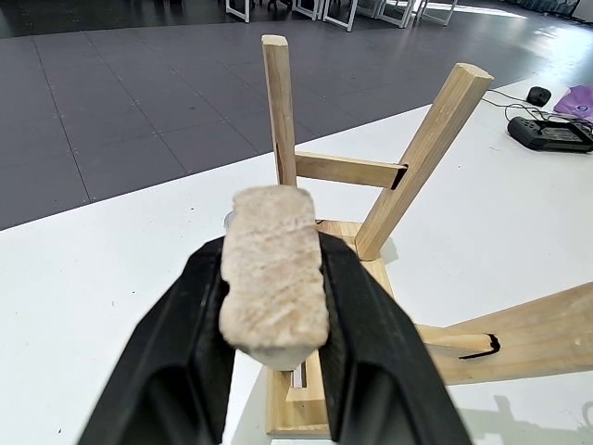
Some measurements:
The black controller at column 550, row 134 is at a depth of 664 millimetres.
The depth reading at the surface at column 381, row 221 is 304 millimetres.
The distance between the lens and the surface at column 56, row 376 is 249 millimetres.
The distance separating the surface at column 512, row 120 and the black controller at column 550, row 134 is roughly 88 millimetres.
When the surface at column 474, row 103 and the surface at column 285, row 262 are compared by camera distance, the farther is the surface at column 474, row 103.
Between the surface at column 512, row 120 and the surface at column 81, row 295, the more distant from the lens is the surface at column 512, row 120.
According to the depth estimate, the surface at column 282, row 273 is 65 millimetres from the camera.
